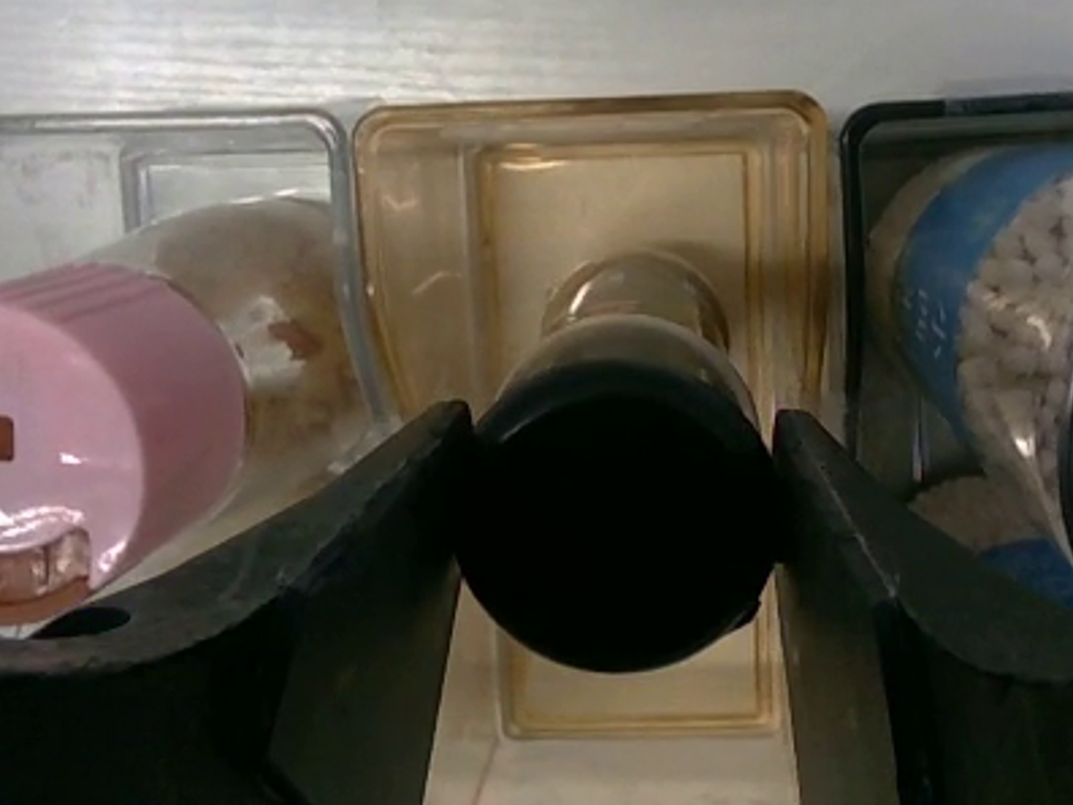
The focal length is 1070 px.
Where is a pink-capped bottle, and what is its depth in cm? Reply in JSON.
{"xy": [36, 432], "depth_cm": 14.0}
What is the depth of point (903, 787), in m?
0.07
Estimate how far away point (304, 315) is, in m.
0.20
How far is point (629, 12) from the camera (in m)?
0.23
